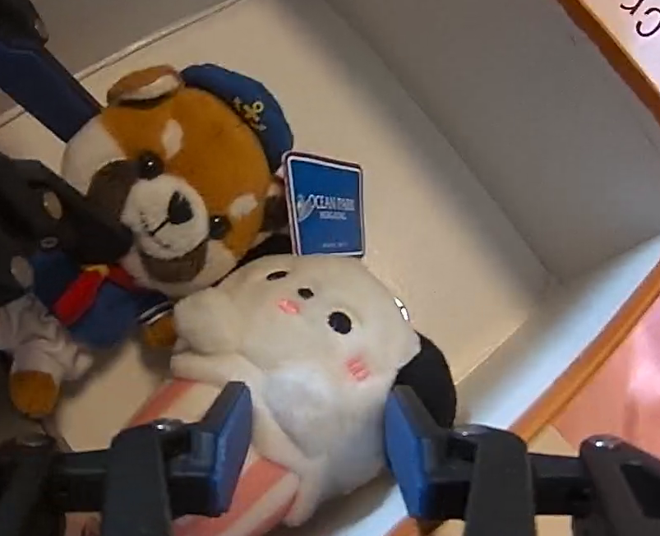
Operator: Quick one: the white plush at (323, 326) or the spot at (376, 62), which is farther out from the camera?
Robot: the spot at (376, 62)
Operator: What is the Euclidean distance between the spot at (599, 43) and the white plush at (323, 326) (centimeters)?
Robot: about 13.5 cm
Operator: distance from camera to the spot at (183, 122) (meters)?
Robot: about 0.188 m
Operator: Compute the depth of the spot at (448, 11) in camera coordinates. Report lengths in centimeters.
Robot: about 24.1 cm
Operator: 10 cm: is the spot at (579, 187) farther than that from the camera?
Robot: yes
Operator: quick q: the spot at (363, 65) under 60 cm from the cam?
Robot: yes
